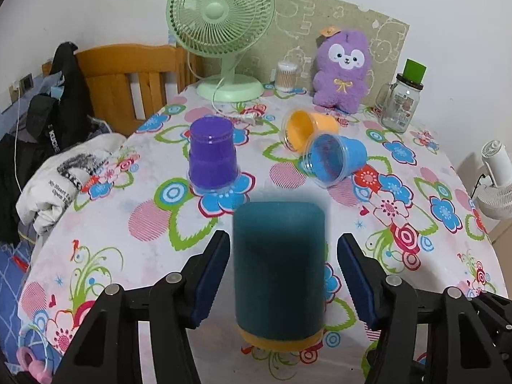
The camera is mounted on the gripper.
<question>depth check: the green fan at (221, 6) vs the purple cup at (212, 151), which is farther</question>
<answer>the green fan</answer>
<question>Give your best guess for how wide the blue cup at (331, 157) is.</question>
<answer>3.6 inches</answer>
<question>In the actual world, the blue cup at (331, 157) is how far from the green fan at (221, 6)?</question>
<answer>13.5 inches</answer>
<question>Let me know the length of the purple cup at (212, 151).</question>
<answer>3.7 inches</answer>
